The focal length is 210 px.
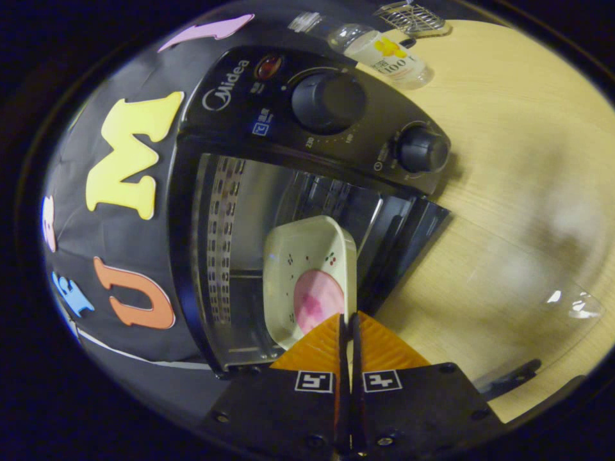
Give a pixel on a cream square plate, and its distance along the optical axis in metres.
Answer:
[302, 256], 0.203 metres

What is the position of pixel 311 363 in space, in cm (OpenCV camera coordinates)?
(-0.1, 7.2, 7.9)

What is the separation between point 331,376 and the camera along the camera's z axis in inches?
2.41

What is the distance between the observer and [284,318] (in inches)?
8.83

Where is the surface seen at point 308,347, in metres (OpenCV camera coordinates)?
(-0.002, 0.072, 0.094)

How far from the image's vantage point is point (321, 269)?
17.5 cm

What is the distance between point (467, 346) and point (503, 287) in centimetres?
7.6

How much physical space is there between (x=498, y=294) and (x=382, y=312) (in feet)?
0.484

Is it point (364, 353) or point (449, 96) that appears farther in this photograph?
point (449, 96)

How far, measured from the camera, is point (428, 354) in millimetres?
153

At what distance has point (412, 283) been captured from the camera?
7.44 inches

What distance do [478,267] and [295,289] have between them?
18.2cm

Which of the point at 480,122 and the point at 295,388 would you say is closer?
the point at 295,388

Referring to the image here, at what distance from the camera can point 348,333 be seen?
0.115 metres

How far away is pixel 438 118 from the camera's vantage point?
157 millimetres

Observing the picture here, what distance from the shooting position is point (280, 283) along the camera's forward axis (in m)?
0.238

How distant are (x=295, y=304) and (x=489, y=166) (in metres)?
0.247

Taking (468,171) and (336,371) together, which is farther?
(468,171)

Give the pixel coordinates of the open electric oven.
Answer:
[318,109]
